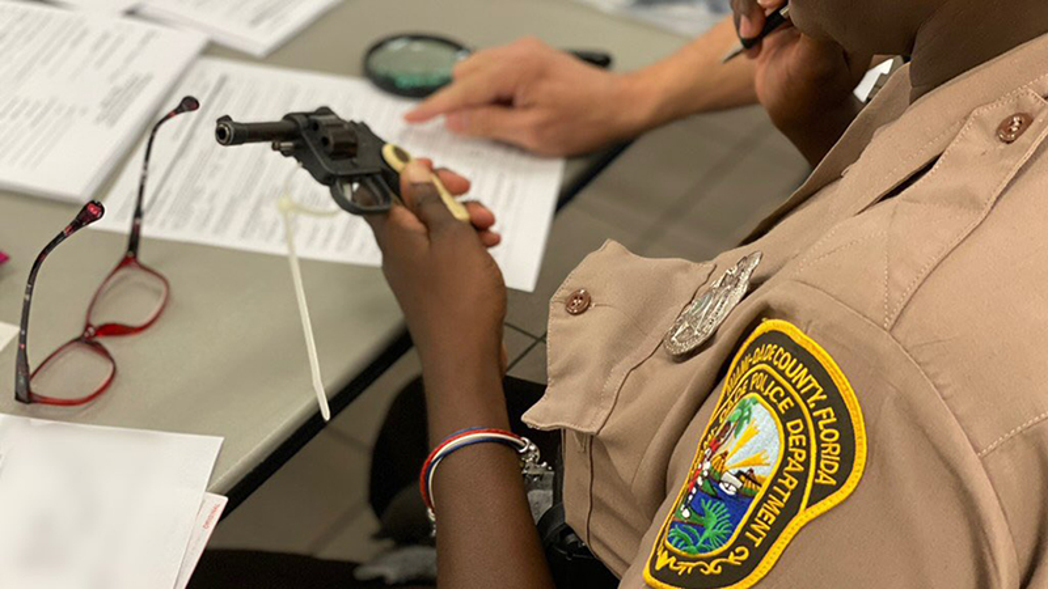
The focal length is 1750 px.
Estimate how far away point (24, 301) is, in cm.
94.7
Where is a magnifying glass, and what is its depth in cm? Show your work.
Pixel: (430, 62)
Edges: (364, 64), (611, 56)
Size in pixels = sqrt((611 - 364)^2 + (64 - 56)^2) = 247 px
Real size: about 17.0 cm
Depth = focal length * real size / size in pixels = 1750 * 17.0 / 247 = 120.4 cm
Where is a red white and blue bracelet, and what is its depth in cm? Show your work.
Pixel: (470, 440)
Edges: (419, 475), (529, 440)
Size in pixels = sqrt((529 - 419)^2 + (475 - 440)^2) = 115 px
Real size: about 6.2 cm
Depth = focal length * real size / size in pixels = 1750 * 6.2 / 115 = 94.3 cm
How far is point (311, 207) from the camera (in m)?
1.074
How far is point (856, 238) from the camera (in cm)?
74.5
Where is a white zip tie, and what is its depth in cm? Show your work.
Pixel: (300, 291)
Edges: (290, 176), (324, 419)
Size in pixels = sqrt((324 - 290)^2 + (419 - 176)^2) = 245 px
Real size: about 14.4 cm
Depth = focal length * real size / size in pixels = 1750 * 14.4 / 245 = 102.9 cm
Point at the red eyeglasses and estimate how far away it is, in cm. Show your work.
Pixel: (104, 312)
Edges: (51, 403), (195, 100)
Size in pixels = sqrt((195 - 51)^2 + (403 - 100)^2) = 335 px
Real size: about 18.3 cm
Depth = focal length * real size / size in pixels = 1750 * 18.3 / 335 = 95.6 cm
